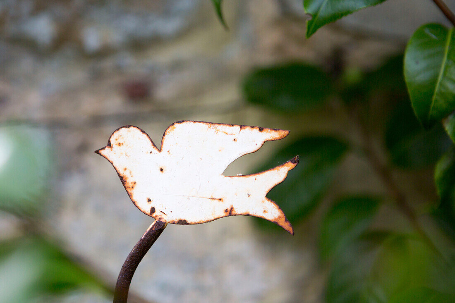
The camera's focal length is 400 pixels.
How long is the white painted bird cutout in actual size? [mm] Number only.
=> 115
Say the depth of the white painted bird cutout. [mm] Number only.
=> 246
